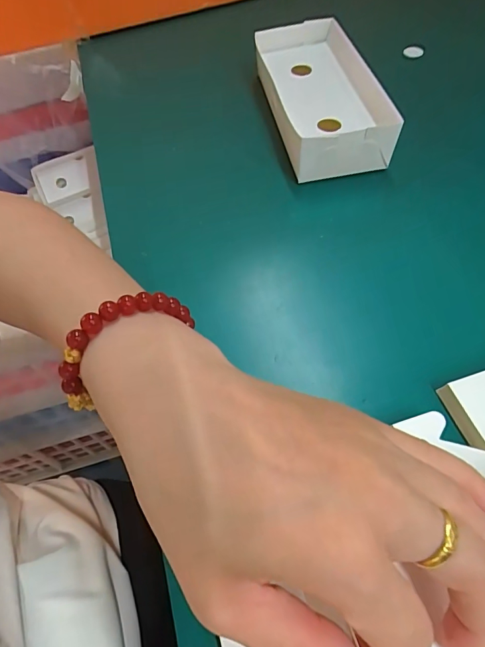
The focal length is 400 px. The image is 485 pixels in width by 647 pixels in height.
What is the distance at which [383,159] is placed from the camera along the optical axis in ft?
1.06

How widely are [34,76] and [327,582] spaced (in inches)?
33.95

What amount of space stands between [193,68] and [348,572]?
2.098ft

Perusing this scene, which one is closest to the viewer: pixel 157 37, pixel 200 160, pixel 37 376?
pixel 37 376

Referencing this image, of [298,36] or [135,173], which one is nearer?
[298,36]

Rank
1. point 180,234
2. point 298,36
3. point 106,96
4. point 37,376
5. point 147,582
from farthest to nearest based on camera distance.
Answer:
point 180,234, point 106,96, point 37,376, point 298,36, point 147,582

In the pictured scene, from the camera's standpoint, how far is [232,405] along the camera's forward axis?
0.14 meters

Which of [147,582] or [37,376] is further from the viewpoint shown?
[37,376]

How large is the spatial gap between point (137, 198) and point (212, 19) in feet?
1.26

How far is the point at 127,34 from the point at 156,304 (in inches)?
19.33

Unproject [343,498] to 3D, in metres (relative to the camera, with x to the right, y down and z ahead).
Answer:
(0.029, 0.050, 0.115)

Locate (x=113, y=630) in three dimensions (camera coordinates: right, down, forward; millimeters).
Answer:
(-85, 202, 266)

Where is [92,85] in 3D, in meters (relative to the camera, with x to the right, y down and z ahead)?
(-0.219, -0.347, 0.588)

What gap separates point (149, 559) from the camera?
358 mm

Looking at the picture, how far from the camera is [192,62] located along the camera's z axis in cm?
56.6

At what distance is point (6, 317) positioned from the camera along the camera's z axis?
23.9 centimetres

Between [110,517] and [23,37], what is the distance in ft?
1.97

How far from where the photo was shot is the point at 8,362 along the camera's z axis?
1.403ft

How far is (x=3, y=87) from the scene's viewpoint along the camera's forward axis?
2.360 ft

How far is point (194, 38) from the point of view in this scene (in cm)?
53.6

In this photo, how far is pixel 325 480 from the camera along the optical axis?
119 millimetres

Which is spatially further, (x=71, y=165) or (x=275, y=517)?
(x=71, y=165)
